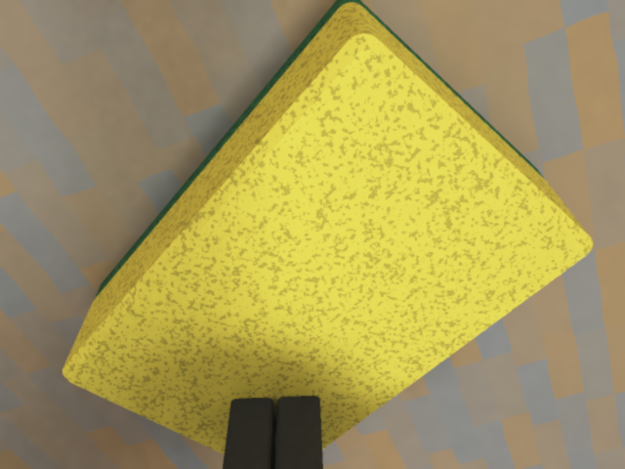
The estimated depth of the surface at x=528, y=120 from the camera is 13.1 cm.
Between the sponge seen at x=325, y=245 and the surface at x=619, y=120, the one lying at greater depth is the surface at x=619, y=120.
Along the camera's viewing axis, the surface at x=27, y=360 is 16.9 cm out.
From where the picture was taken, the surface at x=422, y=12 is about 11.7 cm away.
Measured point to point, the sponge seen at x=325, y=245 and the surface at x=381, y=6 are 5.1 cm apart.
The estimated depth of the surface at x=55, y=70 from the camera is 12.1 cm.
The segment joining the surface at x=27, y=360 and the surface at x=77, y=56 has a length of 9.6 cm.
